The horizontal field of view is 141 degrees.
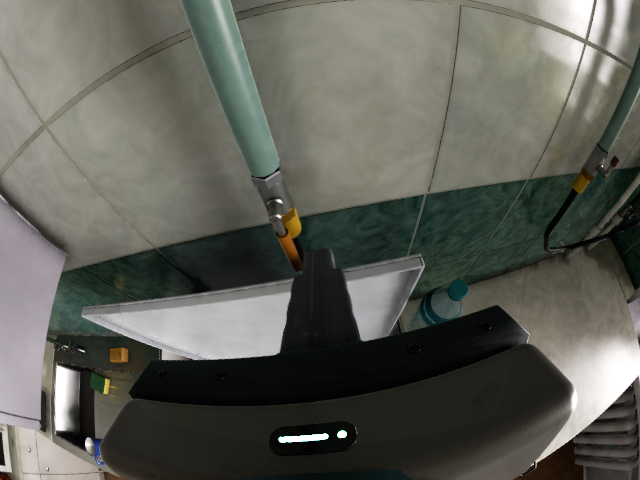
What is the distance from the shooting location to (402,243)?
451 mm

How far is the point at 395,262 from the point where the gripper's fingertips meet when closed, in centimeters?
8.7

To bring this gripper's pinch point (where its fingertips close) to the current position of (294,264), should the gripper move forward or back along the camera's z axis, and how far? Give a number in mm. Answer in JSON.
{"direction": "forward", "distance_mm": 89}

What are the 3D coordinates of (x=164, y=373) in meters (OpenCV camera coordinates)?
(-0.053, 0.045, 0.070)

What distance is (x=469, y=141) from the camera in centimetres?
26.8

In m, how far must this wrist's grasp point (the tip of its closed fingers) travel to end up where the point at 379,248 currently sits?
0.268

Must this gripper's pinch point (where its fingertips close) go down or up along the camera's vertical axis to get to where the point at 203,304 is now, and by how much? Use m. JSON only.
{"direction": "down", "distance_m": 0.050}

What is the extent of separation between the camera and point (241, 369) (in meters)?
0.071

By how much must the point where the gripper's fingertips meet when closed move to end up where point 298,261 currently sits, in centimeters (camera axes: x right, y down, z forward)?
(-2.5, 0.6, 9.0)

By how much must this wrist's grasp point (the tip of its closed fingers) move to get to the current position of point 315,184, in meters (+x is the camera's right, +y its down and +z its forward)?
(-0.006, -0.084, 0.096)

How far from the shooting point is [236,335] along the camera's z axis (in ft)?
1.352

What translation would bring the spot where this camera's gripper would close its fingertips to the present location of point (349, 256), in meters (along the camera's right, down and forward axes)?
(0.052, 0.011, 0.255)

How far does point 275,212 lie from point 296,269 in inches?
3.94

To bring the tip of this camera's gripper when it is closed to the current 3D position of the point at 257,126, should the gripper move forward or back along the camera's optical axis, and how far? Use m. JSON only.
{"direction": "back", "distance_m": 0.033}

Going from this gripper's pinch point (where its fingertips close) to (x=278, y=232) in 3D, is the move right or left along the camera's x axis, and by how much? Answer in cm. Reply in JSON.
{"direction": "left", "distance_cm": 4.0}

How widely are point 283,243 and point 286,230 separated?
0.55 inches

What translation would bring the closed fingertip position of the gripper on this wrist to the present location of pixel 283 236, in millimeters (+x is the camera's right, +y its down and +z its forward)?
(-36, -22, 44)

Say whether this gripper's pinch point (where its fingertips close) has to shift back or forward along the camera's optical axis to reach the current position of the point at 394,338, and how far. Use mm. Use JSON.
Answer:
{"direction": "back", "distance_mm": 135}

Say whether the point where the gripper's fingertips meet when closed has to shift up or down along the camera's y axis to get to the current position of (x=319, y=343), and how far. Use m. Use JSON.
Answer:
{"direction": "down", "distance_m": 0.021}
